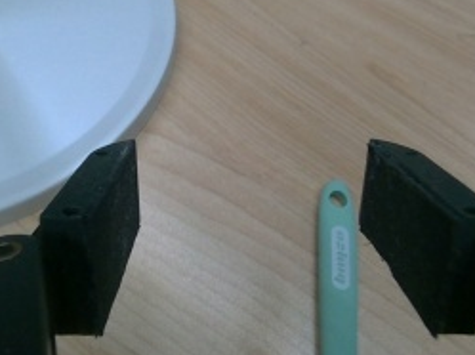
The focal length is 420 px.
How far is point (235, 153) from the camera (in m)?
0.184
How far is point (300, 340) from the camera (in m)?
0.149
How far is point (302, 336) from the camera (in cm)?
15.0
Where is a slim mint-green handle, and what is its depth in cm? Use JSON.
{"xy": [336, 287], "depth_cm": 15.2}
